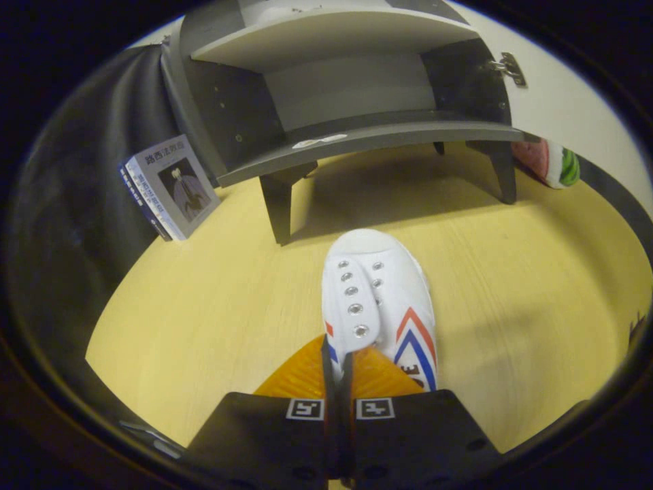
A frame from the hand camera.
Operator: Check which of the pale wooden floor at <226, 299> and the grey shoe cabinet at <335, 102> is farther from the camera.
Robot: Farther: the grey shoe cabinet
Operator: If I'm looking through this camera, how far away is the book at <175, 186> in cm?
Robot: I'd estimate 40.4cm.
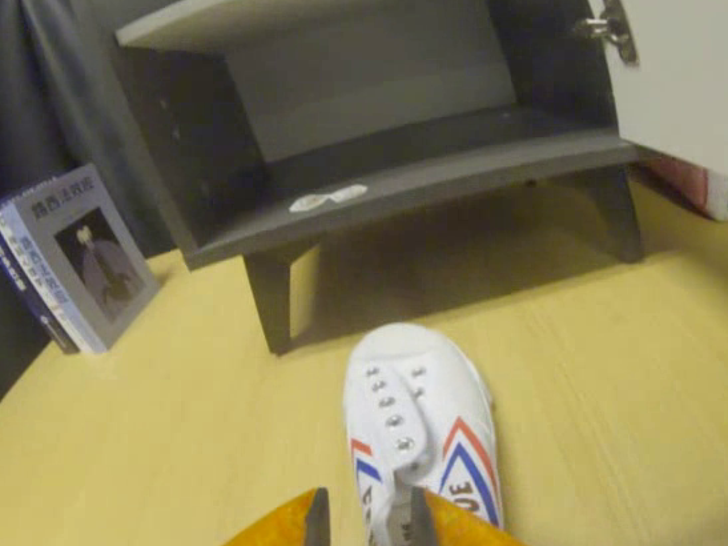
Operator: Check which of the point at <83, 453> and the metal hinge at <610, 28> is farther from the camera.
Robot: Farther: the point at <83, 453>
Operator: If I'm looking through this camera, how far away is the shoe cabinet at <362, 65> in cm?
Robot: I'd estimate 52.8cm.
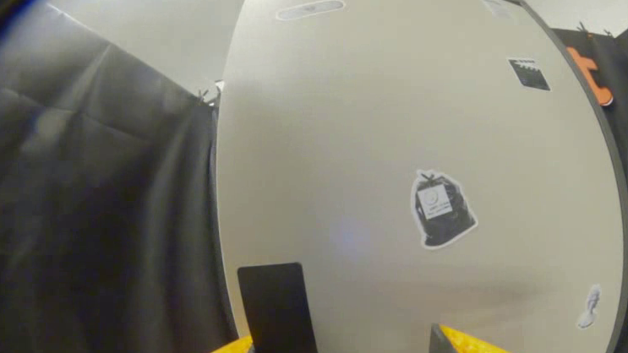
Operator: Check which of the point at <166, 134> and the point at <172, 335> is farther from the camera.
Robot: Farther: the point at <166, 134>
Operator: If I'm looking through this camera, how far away is the point at <189, 278> in cm?
Robot: I'd estimate 78.6cm.
